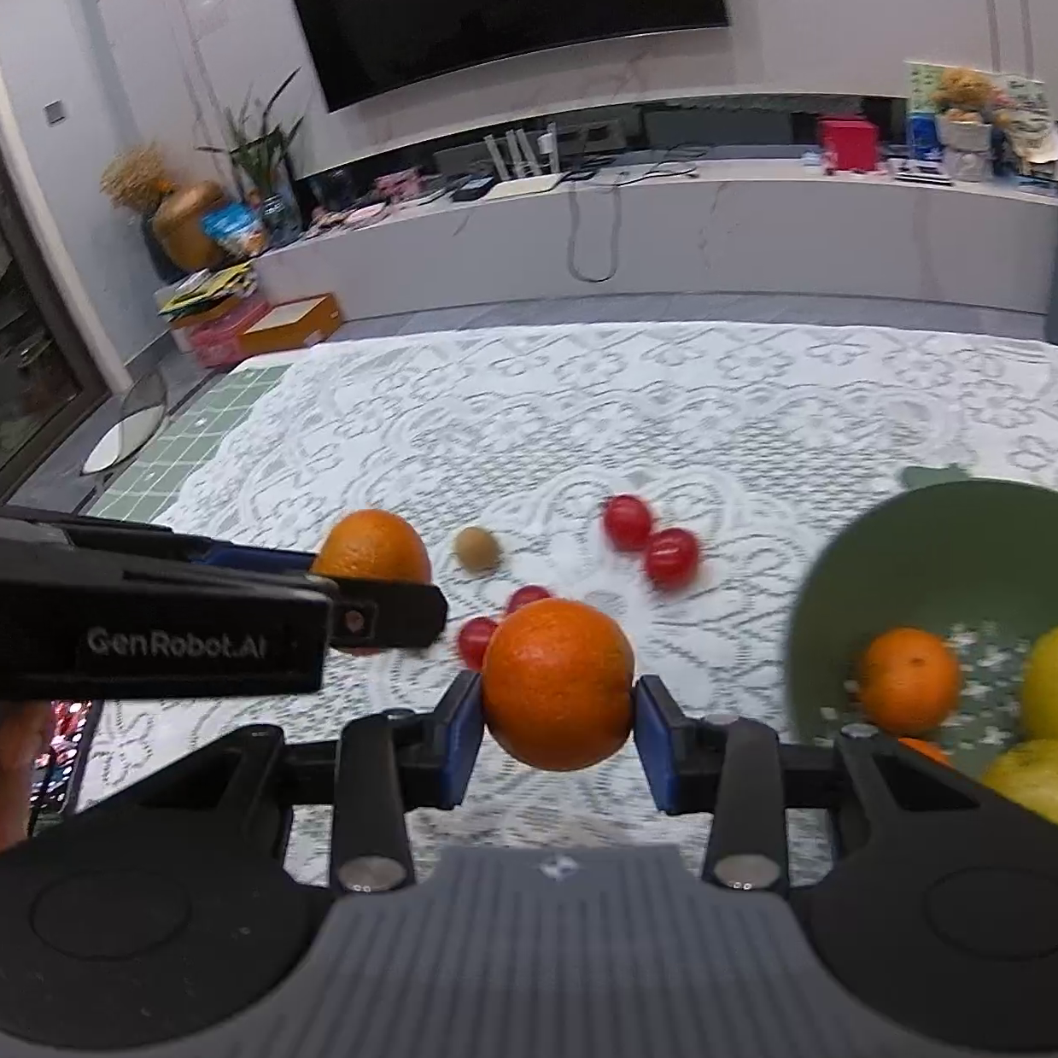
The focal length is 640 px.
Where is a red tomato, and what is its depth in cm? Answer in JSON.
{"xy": [672, 550], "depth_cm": 33.2}
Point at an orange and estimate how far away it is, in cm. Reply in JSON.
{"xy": [558, 662], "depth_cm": 13.2}
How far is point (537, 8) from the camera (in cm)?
123.7
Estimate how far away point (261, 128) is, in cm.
169.8
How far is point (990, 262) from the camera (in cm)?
119.6
